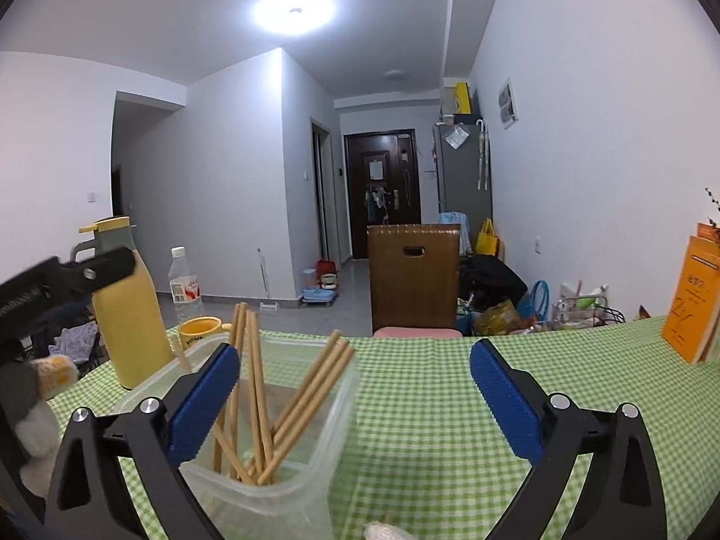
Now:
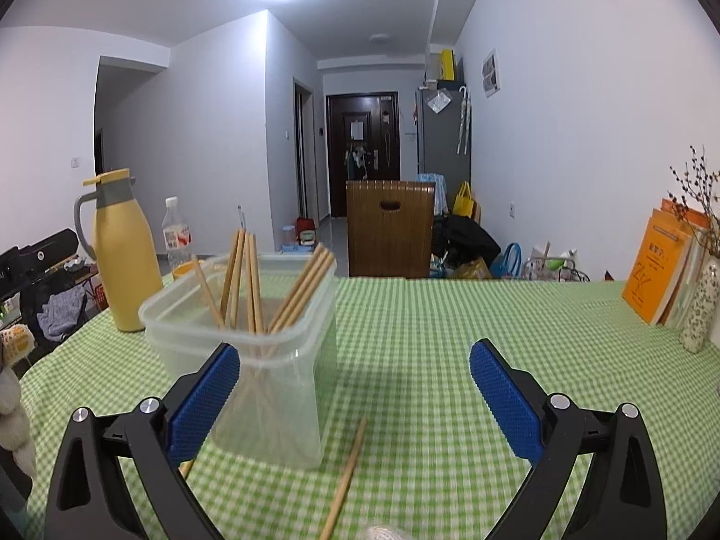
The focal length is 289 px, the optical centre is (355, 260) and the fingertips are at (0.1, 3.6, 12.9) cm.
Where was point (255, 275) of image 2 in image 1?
[258, 364]
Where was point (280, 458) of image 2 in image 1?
out of view
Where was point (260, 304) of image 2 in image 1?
[264, 399]
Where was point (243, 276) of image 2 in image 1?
[244, 362]
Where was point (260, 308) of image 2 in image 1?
[265, 405]
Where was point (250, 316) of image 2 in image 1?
[254, 412]
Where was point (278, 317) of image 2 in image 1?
[286, 416]
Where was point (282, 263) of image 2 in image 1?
[291, 347]
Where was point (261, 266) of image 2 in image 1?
[266, 351]
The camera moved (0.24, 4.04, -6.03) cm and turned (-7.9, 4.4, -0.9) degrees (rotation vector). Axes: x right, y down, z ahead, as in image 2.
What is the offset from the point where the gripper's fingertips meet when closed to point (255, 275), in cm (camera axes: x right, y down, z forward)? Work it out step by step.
Same point in image 1: (258, 364)
Lens distortion: too large to triangulate
Depth by eye ≈ 28.6 cm
Right of the camera ≈ -10.3 cm
Down from the camera ≈ 1.5 cm
Offset = (right, down, depth) - fingertips = (-10.3, 1.5, 28.6) - (0.1, 3.6, 12.9) = (-10.4, -2.1, 15.7) cm
Would the fingertips close on that exact spot? no
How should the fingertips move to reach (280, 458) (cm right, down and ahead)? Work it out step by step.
Same point in image 1: out of view, so can't triangulate
Depth by eye ≈ 22.4 cm
Right of the camera ≈ -7.2 cm
Down from the camera ≈ 19.1 cm
Offset = (right, down, depth) - fingertips = (-7.2, 19.1, 22.4) - (0.1, 3.6, 12.9) = (-7.3, 15.5, 9.5) cm
Would the fingertips close on that exact spot? no
